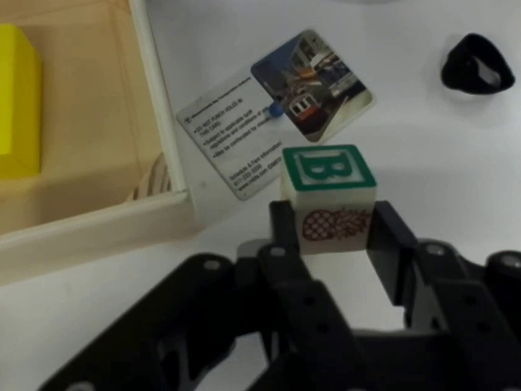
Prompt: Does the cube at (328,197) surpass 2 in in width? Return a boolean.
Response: false

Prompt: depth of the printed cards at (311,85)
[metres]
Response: 0.226 m

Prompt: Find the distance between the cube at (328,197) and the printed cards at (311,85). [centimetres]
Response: 8.8 cm

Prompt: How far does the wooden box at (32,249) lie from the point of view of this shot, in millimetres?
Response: 149 mm

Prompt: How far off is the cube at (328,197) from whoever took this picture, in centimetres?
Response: 15.6 cm

